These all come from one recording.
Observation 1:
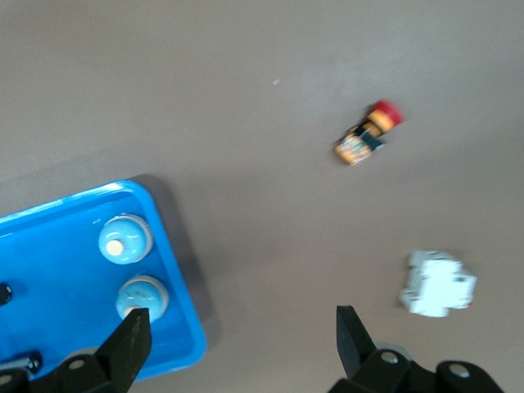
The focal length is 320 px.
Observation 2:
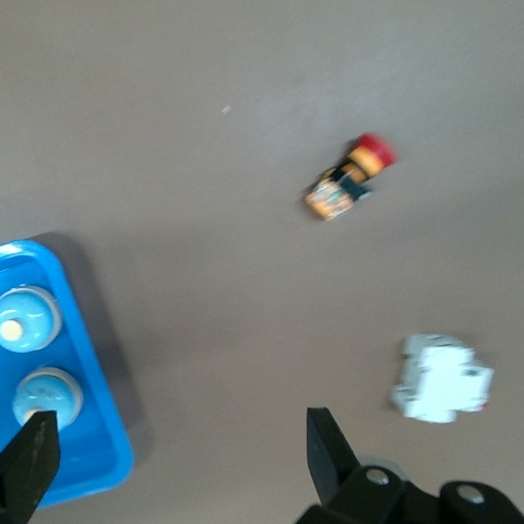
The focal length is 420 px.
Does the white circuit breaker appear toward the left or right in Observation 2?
Right
